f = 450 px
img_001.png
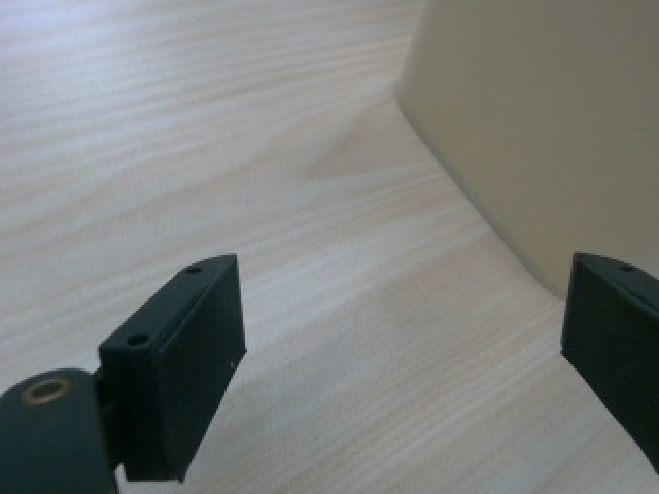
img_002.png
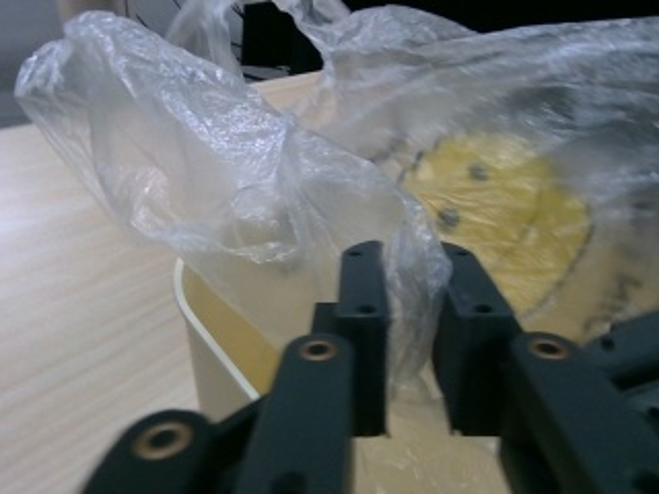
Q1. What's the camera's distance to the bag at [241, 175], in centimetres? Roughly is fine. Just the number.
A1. 17

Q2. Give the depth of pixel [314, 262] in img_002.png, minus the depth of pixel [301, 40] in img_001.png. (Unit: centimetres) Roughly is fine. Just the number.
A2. -7

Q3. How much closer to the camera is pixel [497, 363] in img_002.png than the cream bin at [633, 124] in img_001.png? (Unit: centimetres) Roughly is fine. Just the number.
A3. 4

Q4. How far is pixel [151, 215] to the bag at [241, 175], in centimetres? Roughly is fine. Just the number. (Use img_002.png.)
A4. 4

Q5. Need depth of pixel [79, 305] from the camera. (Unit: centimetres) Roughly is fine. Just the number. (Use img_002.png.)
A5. 28

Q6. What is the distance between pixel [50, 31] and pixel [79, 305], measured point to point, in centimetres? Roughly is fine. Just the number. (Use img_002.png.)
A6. 207

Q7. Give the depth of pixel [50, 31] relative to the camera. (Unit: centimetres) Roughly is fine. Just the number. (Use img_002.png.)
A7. 188

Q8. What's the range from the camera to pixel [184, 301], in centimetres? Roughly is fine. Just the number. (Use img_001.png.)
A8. 8

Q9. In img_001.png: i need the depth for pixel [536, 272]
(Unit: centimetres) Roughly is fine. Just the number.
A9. 17

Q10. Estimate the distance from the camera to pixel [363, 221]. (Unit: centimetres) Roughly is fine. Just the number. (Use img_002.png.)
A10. 14

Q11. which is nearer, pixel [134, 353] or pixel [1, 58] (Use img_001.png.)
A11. pixel [134, 353]

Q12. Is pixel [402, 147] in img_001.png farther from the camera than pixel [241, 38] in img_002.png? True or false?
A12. False

